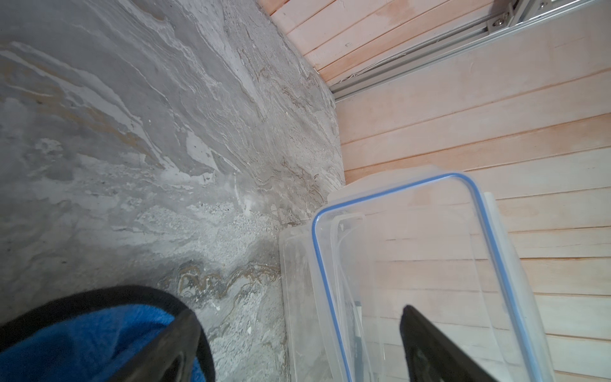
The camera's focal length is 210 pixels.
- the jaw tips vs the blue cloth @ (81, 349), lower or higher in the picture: Higher.
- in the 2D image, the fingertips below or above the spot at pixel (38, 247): Below.
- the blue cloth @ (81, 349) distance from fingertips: 8.5 centimetres.
